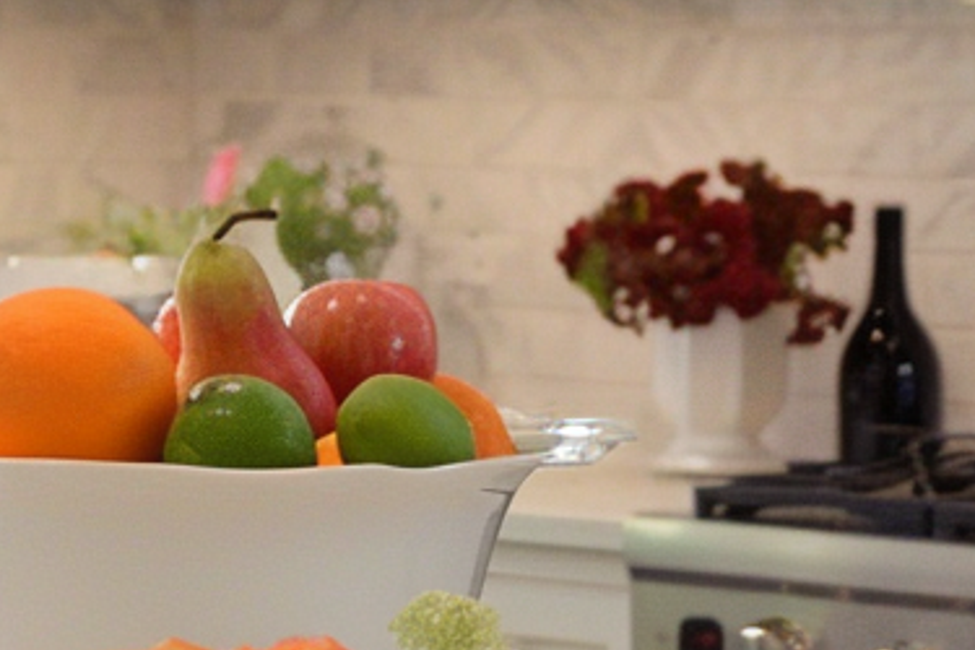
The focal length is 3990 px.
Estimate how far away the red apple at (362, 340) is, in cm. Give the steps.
Endpoints: (291, 333), (438, 333)
Physical span ≈ 6.0 cm
Span in pixels = 438 - 291 = 147 px
Depth = focal length × physical span / span in pixels = 3990 × 6.0 / 147 = 162.9 cm
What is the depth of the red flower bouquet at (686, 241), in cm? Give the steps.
Endpoints: (570, 226), (843, 246)
Physical span ≈ 27.4 cm
Span in pixels = √((843 - 570)² + (246 - 226)²) = 274 px
Depth = focal length × physical span / span in pixels = 3990 × 27.4 / 274 = 399.0 cm
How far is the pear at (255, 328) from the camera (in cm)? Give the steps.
Endpoints: (245, 209), (317, 437)
Physical span ≈ 9.5 cm
Span in pixels = √((317 - 245)² + (437 - 209)²) = 239 px
Depth = focal length × physical span / span in pixels = 3990 × 9.5 / 239 = 158.6 cm
